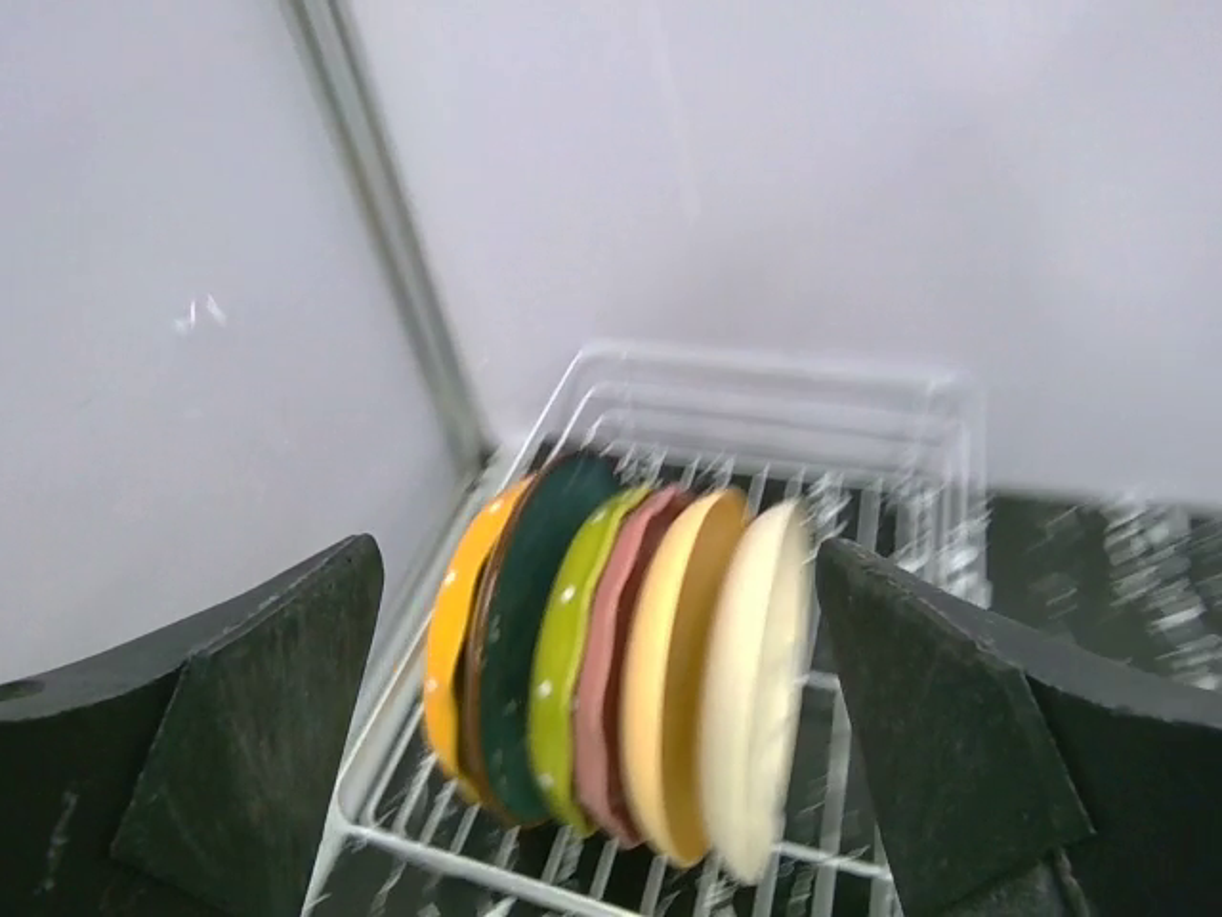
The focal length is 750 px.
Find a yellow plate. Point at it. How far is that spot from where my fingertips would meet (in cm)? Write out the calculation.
Where the fingertips would meet: pixel (604, 562), depth ≈ 14.9 cm
Yellow plate: pixel (669, 640), depth ≈ 32.7 cm
Forward = object depth - fingertip depth = 32.7 - 14.9 = 17.8 cm
Right of the fingertips ≈ 2.6 cm
Down from the fingertips ≈ 5.8 cm
Straight-line distance = sqrt(forward^2 + right^2 + down^2) = sqrt(17.8^2 + 2.6^2 + 5.8^2) = 18.9 cm
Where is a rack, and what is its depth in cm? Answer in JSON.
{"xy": [875, 447], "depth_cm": 61.2}
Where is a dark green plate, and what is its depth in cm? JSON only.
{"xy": [575, 486], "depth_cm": 41.3}
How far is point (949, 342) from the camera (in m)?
0.53
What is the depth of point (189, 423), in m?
0.43
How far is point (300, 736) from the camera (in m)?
0.11
